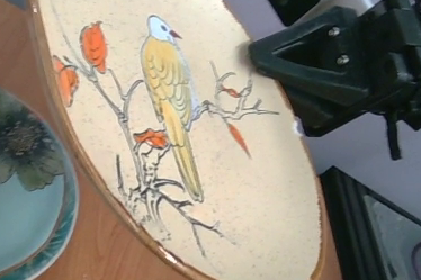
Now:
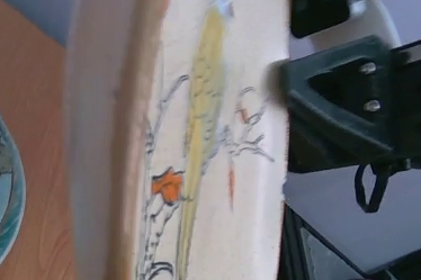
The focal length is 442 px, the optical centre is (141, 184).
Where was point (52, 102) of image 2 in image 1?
hidden
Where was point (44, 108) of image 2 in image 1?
hidden
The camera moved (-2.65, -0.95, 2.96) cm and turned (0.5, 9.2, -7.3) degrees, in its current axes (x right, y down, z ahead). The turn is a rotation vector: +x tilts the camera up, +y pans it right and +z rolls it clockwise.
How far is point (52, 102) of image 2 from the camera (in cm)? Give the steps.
Match in image 1: hidden, so can't triangulate
Depth by eye ≈ 46.2 cm
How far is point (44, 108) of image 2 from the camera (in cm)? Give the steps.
Match in image 1: hidden, so can't triangulate
Depth by eye ≈ 44.7 cm
